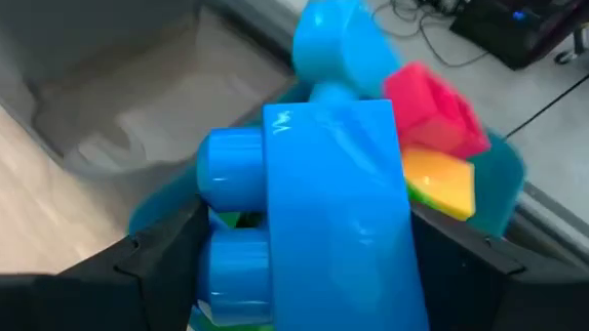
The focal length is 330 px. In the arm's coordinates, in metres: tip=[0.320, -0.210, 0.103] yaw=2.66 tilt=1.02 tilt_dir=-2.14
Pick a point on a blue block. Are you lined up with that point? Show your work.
Blue block: pixel (337, 204)
Going straight down, the gripper lands at: (294, 205)
Error right in the image ~ 0.006 m
Error up in the image ~ -0.010 m
Image right, in the arm's axes = (cos(yaw), sin(yaw)) = (cos(2.66), sin(2.66)) = (-0.886, 0.463)
Image up, in the arm's axes = (-sin(yaw), cos(yaw)) = (-0.463, -0.886)
Move = error right * image right + error up * image up = 0.006 * (-0.886, 0.463) + (-0.010) * (-0.463, -0.886) = (-0.001, 0.012) m
Target = tip + move = (0.320, -0.210) + (-0.001, 0.012) = (0.319, -0.198) m
Distance to move = sqrt((-0.001)**2 + 0.012**2) = 0.012 m
Lined up (within 0.02 m)? 0.012 < 0.02, so yes
